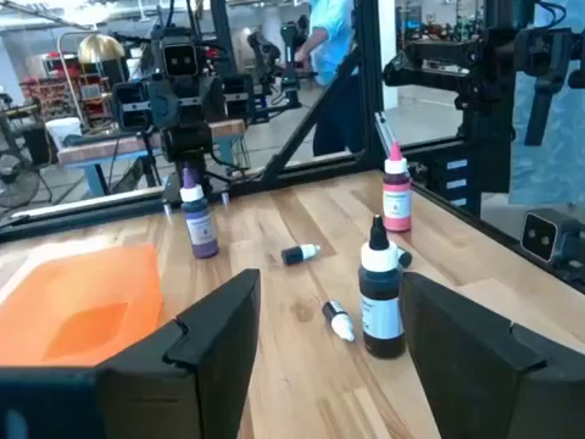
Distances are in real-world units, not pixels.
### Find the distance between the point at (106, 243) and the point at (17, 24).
Approx. 175.1 inches.

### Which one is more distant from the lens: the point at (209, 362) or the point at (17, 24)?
The point at (17, 24).

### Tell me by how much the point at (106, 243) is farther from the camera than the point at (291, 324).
Approx. 10.5 inches.

